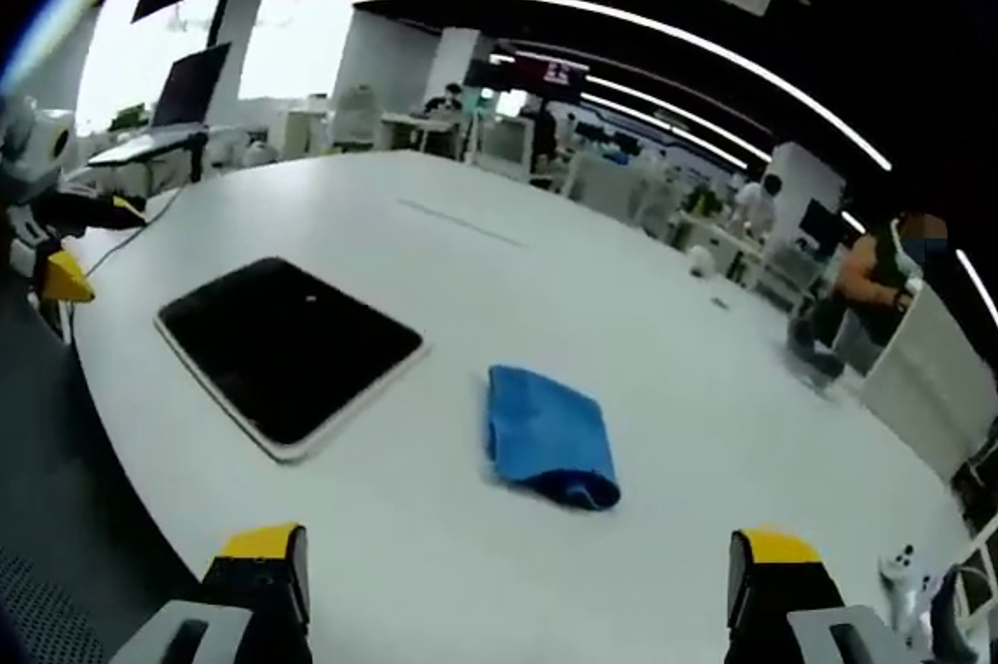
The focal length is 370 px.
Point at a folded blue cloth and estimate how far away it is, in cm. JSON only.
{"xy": [550, 436], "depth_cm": 23.8}
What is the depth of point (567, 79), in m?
2.182
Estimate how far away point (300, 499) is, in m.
0.170
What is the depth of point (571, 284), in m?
0.501
